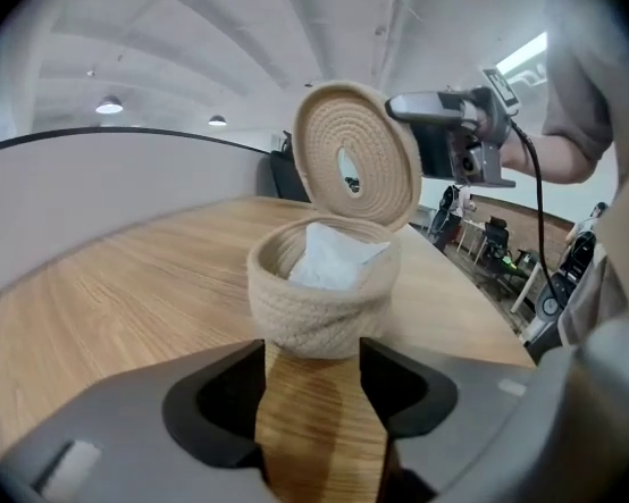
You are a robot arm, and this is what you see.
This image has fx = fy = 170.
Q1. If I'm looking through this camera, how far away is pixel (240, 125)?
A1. It's 195.6 inches away.

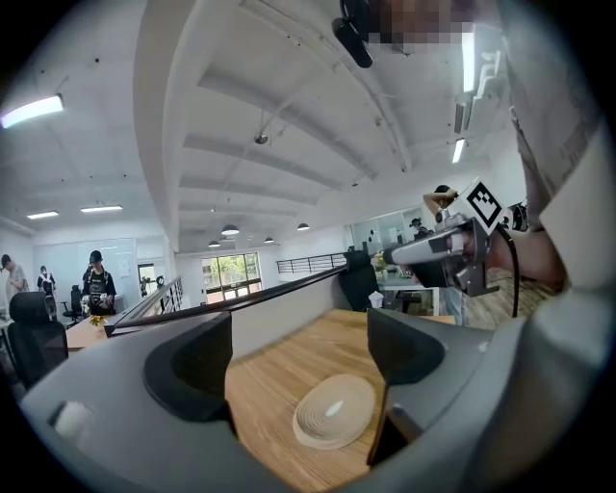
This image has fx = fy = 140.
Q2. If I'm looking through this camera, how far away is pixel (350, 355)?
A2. It's 19.7 inches away.

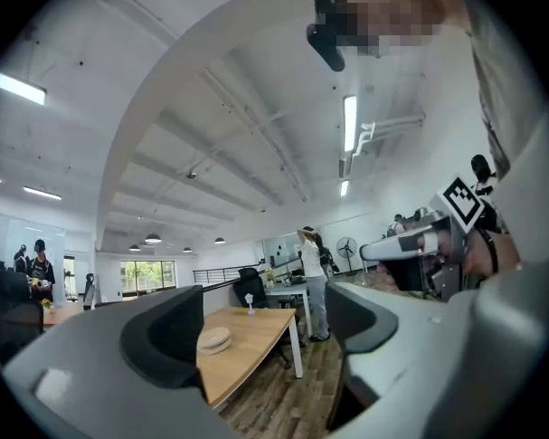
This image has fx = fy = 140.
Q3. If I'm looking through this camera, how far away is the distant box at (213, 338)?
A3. It's 23.6 inches away.

